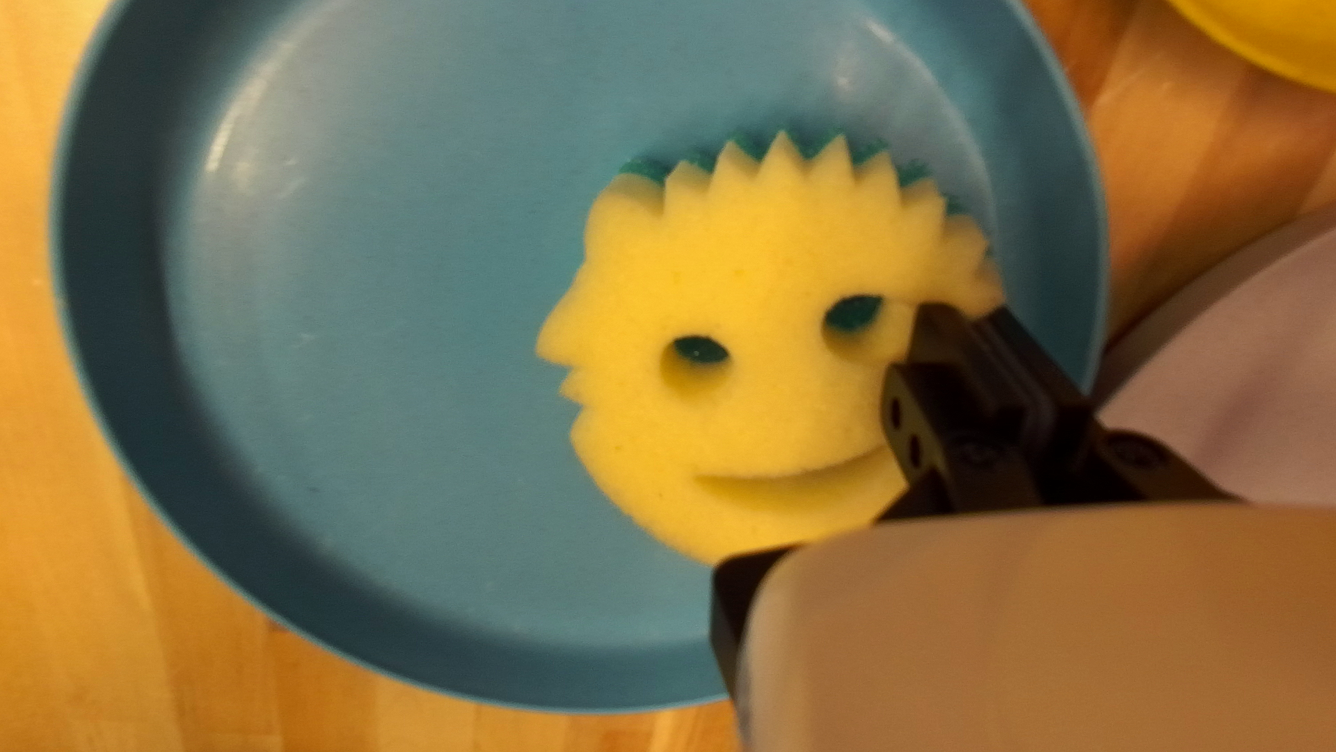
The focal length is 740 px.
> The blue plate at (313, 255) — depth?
18.3 cm or so.
